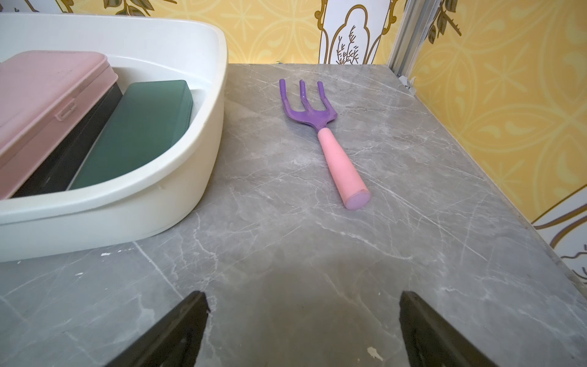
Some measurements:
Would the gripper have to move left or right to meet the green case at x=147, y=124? left
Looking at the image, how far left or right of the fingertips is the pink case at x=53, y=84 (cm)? left 23 centimetres
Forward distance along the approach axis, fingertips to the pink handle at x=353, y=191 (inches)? ~4 inches
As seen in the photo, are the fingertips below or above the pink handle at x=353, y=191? below
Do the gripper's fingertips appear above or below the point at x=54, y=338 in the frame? above
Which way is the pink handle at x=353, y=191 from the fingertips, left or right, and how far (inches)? right 2 inches
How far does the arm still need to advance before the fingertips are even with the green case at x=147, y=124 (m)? ~0.16 metres
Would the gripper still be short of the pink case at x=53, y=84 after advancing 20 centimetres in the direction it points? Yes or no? no
